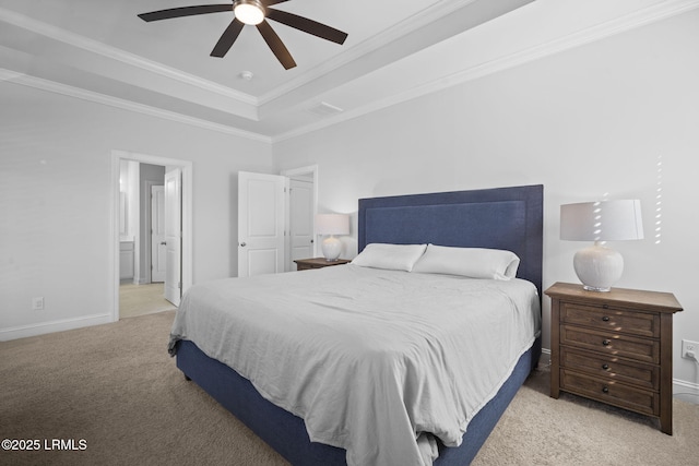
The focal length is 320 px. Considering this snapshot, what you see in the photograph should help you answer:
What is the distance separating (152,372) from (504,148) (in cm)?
356

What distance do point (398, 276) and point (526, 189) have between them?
1.35 metres

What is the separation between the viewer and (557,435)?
70.2 inches

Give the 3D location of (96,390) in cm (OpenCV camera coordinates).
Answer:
(-178, 111, 225)

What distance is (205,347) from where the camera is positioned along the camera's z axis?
77.5 inches

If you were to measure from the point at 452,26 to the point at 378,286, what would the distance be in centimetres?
213

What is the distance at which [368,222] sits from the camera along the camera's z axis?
3.97 m

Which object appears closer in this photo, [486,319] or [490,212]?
[486,319]

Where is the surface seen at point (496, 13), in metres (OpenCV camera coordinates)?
(1.07, -1.60, 2.33)

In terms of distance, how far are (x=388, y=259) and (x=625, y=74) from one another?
233cm

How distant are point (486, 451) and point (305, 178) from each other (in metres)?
5.09

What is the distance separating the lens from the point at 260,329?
1.57 m

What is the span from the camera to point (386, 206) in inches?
151

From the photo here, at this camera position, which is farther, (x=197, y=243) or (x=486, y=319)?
(x=197, y=243)

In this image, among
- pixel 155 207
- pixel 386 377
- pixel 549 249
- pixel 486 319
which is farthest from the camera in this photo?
pixel 155 207

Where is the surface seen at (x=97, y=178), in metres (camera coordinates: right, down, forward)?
(-2.95, -0.64, 3.75)

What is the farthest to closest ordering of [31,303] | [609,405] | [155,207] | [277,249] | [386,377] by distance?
1. [155,207]
2. [277,249]
3. [31,303]
4. [609,405]
5. [386,377]

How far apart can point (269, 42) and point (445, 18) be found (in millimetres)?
1412

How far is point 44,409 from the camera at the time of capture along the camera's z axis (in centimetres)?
200

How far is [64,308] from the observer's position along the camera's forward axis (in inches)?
139

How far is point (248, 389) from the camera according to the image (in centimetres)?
169

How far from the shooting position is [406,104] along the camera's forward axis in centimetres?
366

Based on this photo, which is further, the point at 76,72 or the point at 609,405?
the point at 76,72
